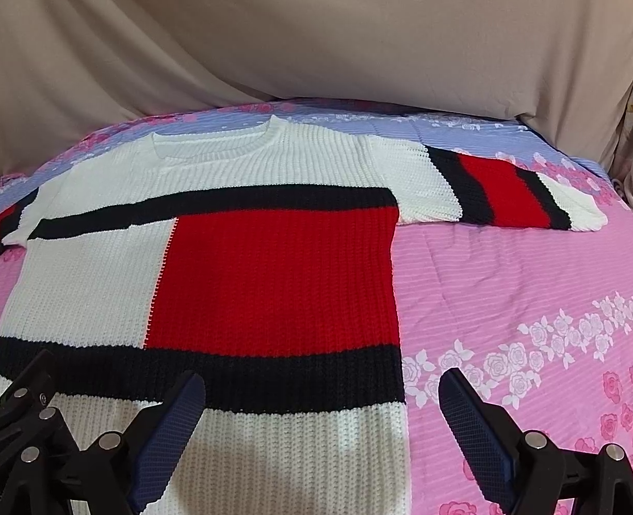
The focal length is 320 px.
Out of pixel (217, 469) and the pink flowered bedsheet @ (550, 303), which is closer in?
Pixel (217, 469) is closer to the camera.
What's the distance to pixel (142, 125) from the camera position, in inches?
Its depth is about 21.6 in.
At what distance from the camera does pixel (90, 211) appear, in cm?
I'd say 33.8 cm.
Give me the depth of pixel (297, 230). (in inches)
Roughly 12.5 in.
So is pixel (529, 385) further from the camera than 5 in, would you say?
yes
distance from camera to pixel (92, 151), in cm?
48.0 cm or so.
